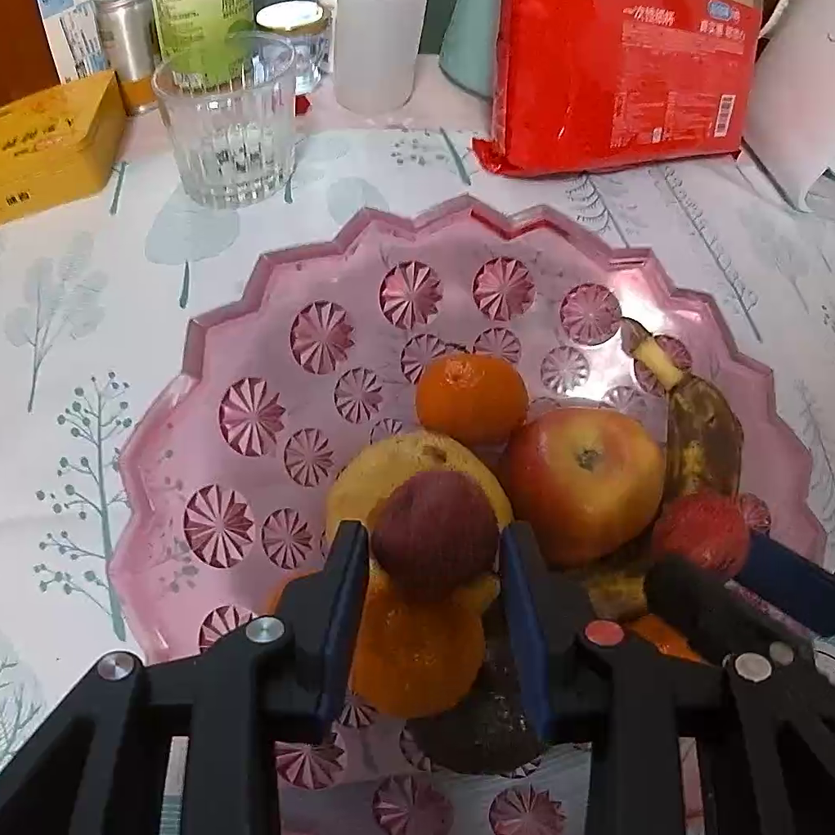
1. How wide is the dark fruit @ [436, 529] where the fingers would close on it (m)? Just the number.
0.030
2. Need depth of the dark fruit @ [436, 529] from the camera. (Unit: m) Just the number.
0.110
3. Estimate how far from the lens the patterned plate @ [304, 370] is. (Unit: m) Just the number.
0.197
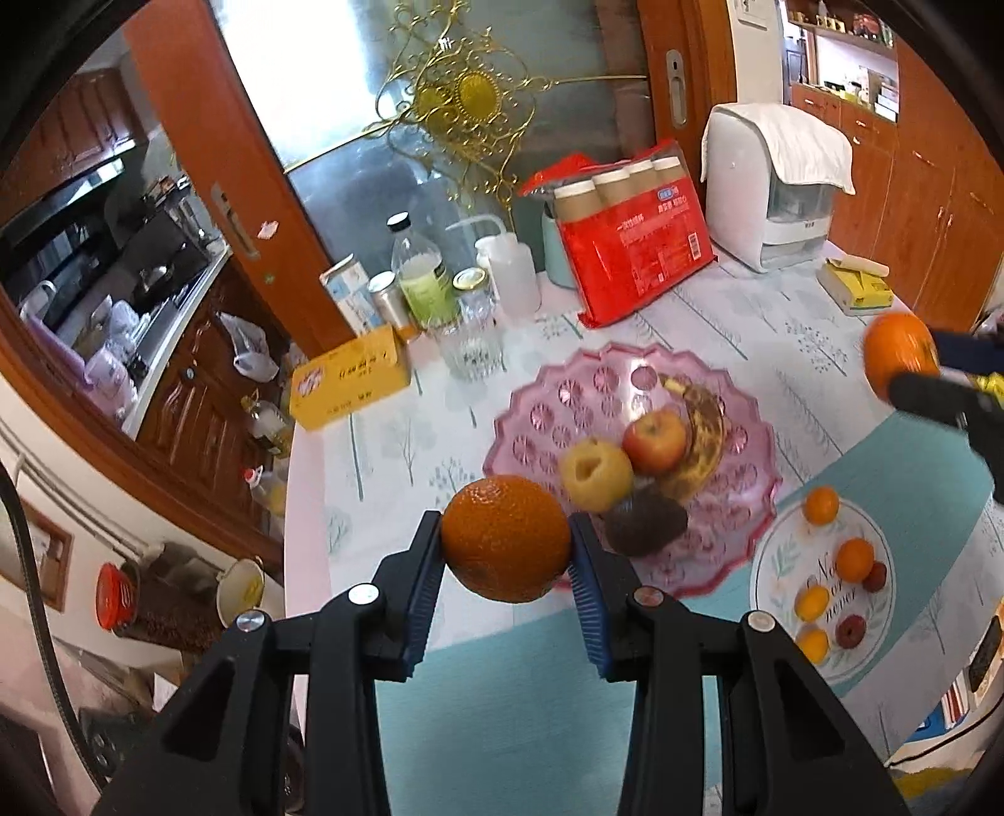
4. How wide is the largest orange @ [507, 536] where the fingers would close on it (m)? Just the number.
0.036
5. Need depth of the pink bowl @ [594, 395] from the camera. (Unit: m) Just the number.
0.417
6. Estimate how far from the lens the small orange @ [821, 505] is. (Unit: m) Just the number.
0.278
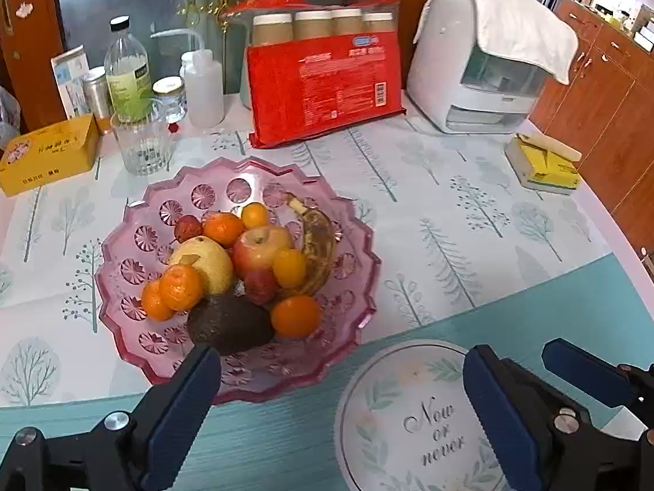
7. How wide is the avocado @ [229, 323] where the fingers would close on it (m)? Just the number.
0.053
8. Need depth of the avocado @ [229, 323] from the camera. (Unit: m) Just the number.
0.290
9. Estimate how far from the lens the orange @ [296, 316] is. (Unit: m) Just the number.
0.306
